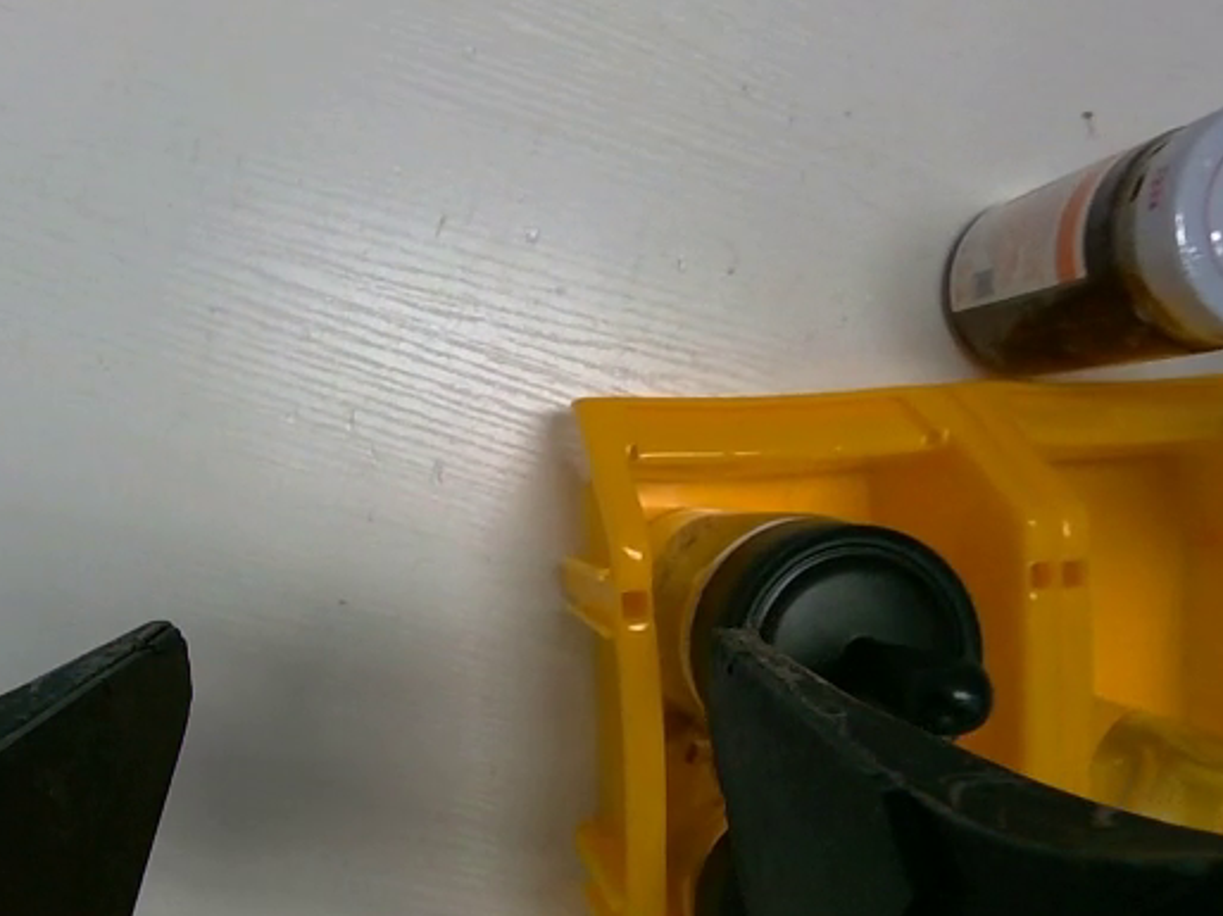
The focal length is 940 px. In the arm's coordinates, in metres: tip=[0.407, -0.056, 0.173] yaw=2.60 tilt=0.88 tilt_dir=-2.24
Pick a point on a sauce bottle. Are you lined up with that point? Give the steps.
Sauce bottle: at (1121, 262)
Spot straight below the gripper: (390, 585)
Error right in the picture ≈ 0.188 m
Error up in the picture ≈ 0.089 m
Picture right, in the arm's axes = (cos(yaw), sin(yaw)) = (cos(2.60), sin(2.60)) = (-0.857, 0.516)
Picture up, in the arm's axes = (-sin(yaw), cos(yaw)) = (-0.516, -0.857)
Move = error right × picture right + error up × picture up = 0.188 × (-0.857, 0.516) + 0.089 × (-0.516, -0.857) = (-0.207, 0.021) m
Target = tip + move = (0.407, -0.056) + (-0.207, 0.021) = (0.200, -0.035) m
Distance to move = √((-0.207)² + 0.021²) = 0.208 m
Lined up (within 0.02 m)? 0.208 ≥ 0.02, so no
